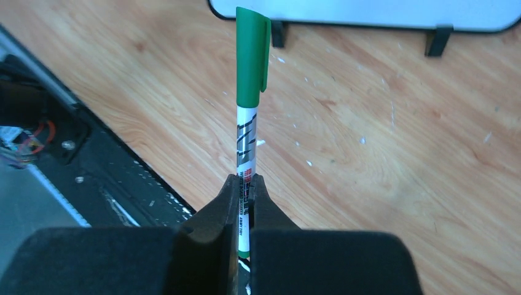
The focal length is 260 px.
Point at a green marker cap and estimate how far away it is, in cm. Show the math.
Pixel: (254, 24)
Endpoints: (236, 57), (268, 57)
Size in the image = 268 - 236 = 32 px
Physical size ~ 1.4 cm
Distance = focal length * physical size / size in the image = 260 * 1.4 / 32 = 11.4 cm
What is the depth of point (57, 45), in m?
0.394
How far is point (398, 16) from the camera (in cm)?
24.7
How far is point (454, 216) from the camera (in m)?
0.265
